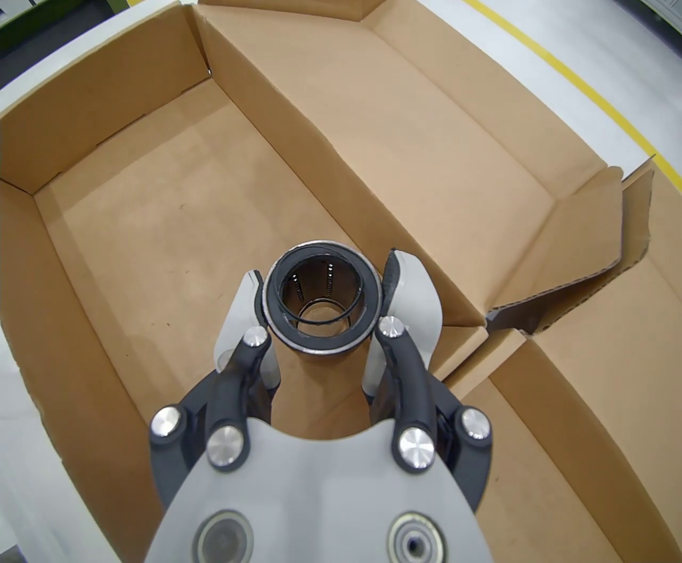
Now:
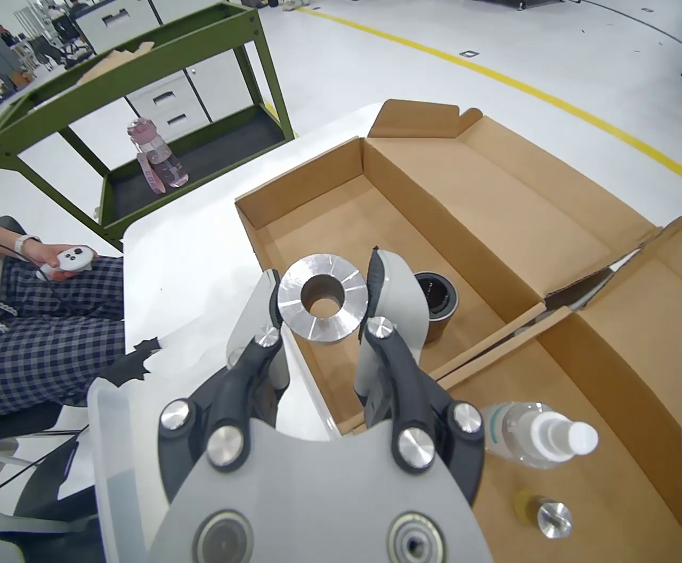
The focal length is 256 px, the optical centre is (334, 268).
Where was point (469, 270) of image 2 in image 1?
[375, 250]
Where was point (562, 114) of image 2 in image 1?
[486, 20]
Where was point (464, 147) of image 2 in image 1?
[374, 37]
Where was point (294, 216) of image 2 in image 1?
[95, 162]
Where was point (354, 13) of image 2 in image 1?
out of view
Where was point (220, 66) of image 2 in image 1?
out of view
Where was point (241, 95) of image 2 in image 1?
out of view
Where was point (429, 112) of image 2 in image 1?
out of view
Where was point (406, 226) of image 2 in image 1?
[283, 172]
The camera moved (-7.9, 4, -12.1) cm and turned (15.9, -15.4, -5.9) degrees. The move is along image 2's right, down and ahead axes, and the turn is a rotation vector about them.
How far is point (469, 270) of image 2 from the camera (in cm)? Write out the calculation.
Match in image 1: (375, 250)
Lens distortion: small
With the camera's turn undone = (375, 250) rotated by (-15.9, 15.4, 5.9) degrees = (451, 332)
Shift in y = 332 - 270 = 62 px
Pixels from centre = 332 - 268 = 64 px
Depth = (focal length * move down - pixels from centre * move ahead) / shift = (256 * 4 - 64 * (-12.1)) / 62 = (1024 - (-774.4)) / 62 = 1798.4 / 62 = 29.0 cm
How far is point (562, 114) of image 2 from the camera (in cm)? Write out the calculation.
Match in image 1: (486, 20)
Lens distortion: too large to triangulate
Depth by eye ~ 134.4 cm
